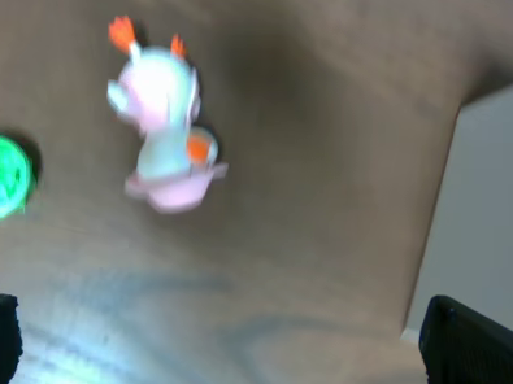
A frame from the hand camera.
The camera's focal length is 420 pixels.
Q: Is the pink duck toy near 152,96 positioned to the left or right of the gripper in this frame?
A: Left
Q: Would the gripper still be short of the pink duck toy near 152,96 after advancing 100 mm in the direction it points?
A: Yes
